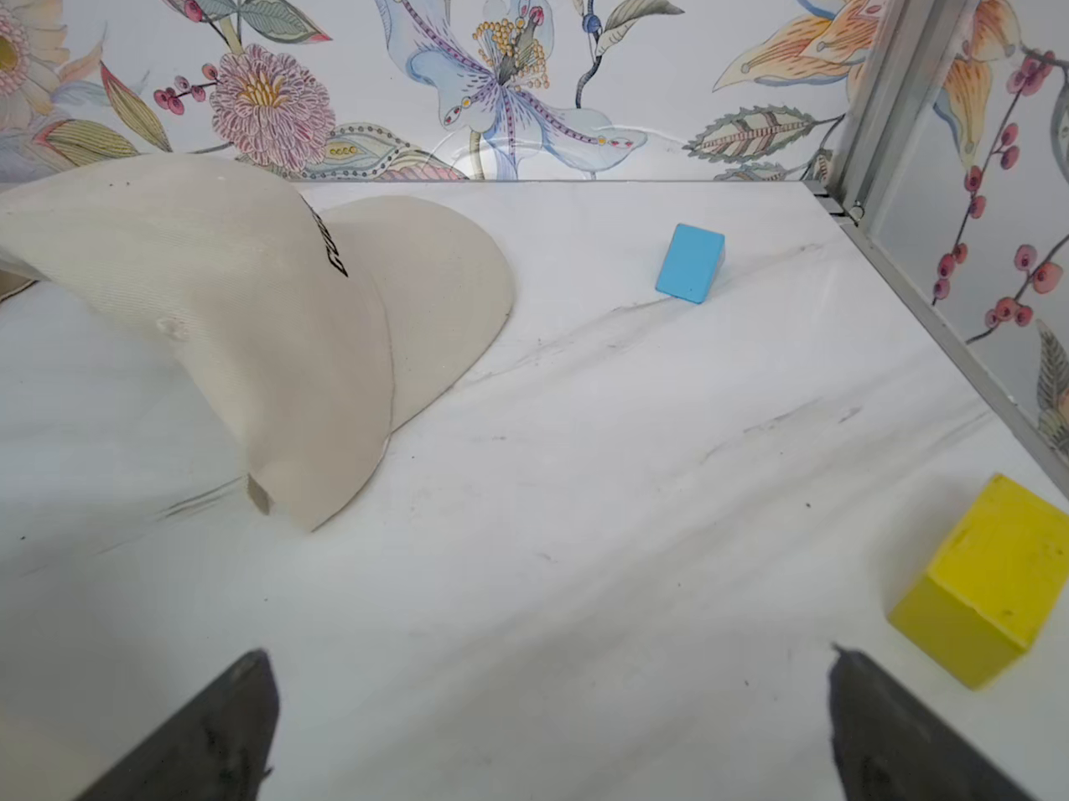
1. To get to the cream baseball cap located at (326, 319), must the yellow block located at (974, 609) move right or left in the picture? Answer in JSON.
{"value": "left"}
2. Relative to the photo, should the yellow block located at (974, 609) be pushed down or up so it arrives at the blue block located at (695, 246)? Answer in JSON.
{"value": "up"}
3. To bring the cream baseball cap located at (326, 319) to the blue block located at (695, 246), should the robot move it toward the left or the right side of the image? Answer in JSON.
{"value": "right"}
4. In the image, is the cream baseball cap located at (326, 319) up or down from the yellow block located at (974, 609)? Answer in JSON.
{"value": "up"}
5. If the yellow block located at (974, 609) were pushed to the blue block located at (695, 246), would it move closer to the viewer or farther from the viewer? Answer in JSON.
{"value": "farther"}
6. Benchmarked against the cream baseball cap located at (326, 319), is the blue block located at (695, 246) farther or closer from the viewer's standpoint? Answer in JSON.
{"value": "farther"}
